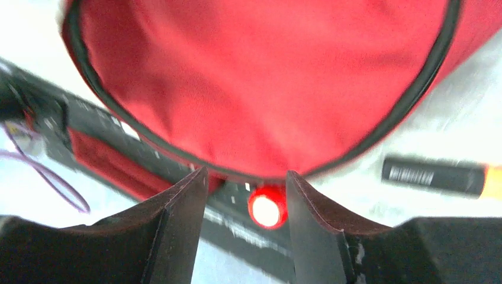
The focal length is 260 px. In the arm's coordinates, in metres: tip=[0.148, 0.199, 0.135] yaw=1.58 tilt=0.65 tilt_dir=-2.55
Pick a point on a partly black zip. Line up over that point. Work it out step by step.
Partly black zip: pixel (415, 91)
Where the gripper would land: (276, 142)
Offset right in the picture ≈ 0.086 m
Offset up in the picture ≈ 0.044 m
Picture right, in the arm's axes = (cos(yaw), sin(yaw)) = (cos(1.58), sin(1.58)) = (-0.009, 1.000)
Picture up, in the arm's axes = (-sin(yaw), cos(yaw)) = (-1.000, -0.009)
Move = offset right * picture right + offset up * picture up = 0.086 * (-0.009, 1.000) + 0.044 * (-1.000, -0.009) = (-0.045, 0.086) m
Goal = tip + move = (0.148, 0.199) + (-0.045, 0.086) = (0.103, 0.285) m
Length of the move = sqrt((-0.045)^2 + 0.086^2) = 0.097 m
Lined up already (within 0.02 m)? 0.097 >= 0.02, so no
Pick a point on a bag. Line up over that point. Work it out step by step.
Bag: pixel (262, 89)
Where the gripper would land: (276, 142)
Offset right in the picture ≈ -0.017 m
Offset up in the picture ≈ 0.038 m
Picture right, in the arm's axes = (cos(yaw), sin(yaw)) = (cos(1.58), sin(1.58)) = (-0.009, 1.000)
Picture up, in the arm's axes = (-sin(yaw), cos(yaw)) = (-1.000, -0.009)
Move = offset right * picture right + offset up * picture up = -0.017 * (-0.009, 1.000) + 0.038 * (-1.000, -0.009) = (-0.038, -0.017) m
Goal = tip + move = (0.148, 0.199) + (-0.038, -0.017) = (0.110, 0.182) m
Length of the move = sqrt((-0.038)^2 + (-0.017)^2) = 0.042 m
Lined up already (within 0.02 m)? 0.042 >= 0.02, so no
